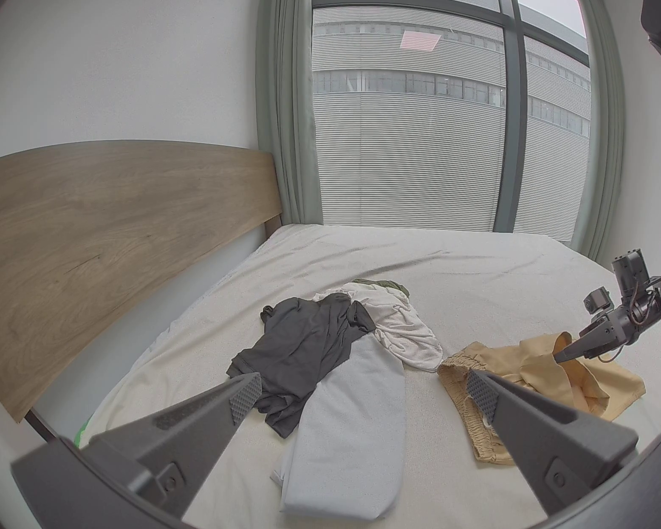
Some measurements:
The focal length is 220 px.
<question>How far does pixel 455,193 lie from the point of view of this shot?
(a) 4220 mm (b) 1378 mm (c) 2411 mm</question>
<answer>(b) 1378 mm</answer>
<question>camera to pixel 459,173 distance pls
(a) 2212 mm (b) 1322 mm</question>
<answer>(b) 1322 mm</answer>
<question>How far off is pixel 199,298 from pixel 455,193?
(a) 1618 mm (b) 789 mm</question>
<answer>(a) 1618 mm</answer>
